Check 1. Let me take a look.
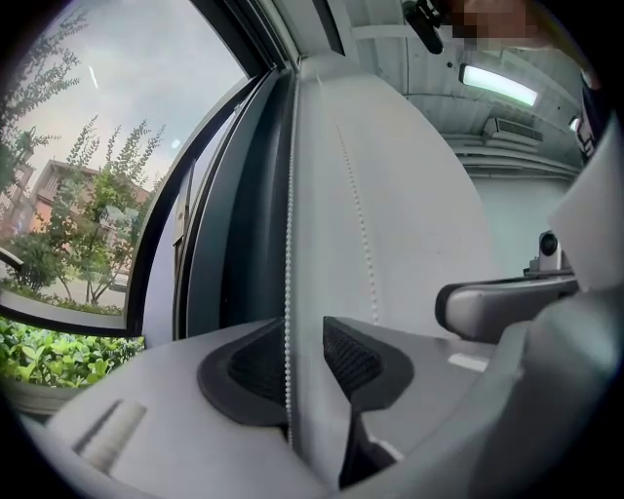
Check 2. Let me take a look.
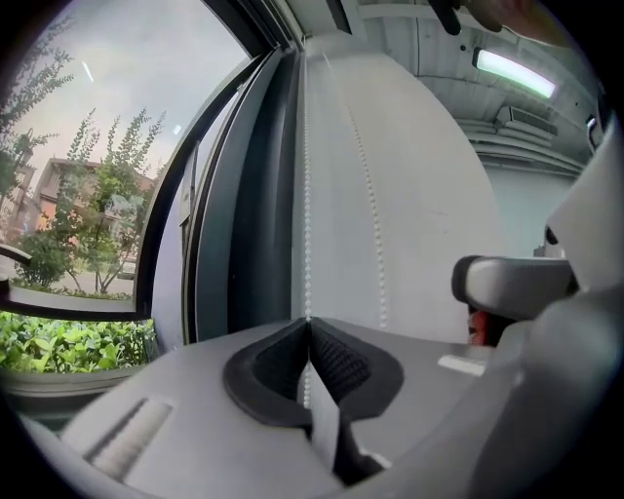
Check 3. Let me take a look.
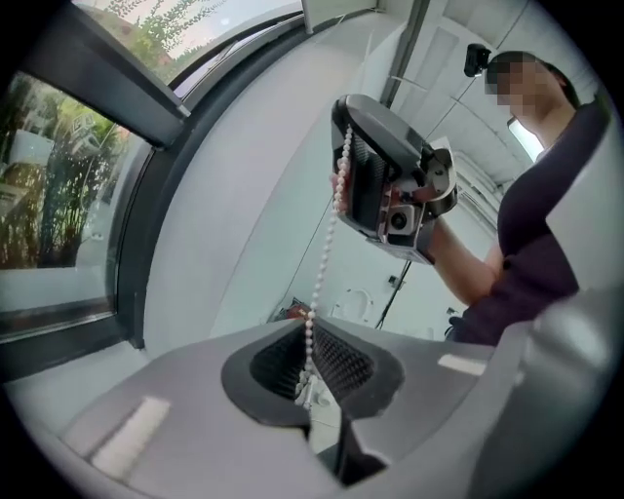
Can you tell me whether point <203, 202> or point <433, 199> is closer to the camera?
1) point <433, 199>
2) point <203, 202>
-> 1
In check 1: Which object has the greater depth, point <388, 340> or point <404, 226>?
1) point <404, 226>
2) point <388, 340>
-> 1
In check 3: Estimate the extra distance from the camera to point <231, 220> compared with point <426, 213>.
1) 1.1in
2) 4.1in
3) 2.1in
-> 2
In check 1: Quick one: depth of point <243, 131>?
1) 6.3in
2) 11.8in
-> 1
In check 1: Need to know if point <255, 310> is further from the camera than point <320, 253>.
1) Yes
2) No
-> 2
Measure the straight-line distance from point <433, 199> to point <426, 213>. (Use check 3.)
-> 0.6in
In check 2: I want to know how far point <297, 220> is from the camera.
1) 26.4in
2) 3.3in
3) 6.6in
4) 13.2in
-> 3
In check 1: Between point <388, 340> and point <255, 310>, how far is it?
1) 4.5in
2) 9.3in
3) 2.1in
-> 1
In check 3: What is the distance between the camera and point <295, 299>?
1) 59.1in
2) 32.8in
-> 1
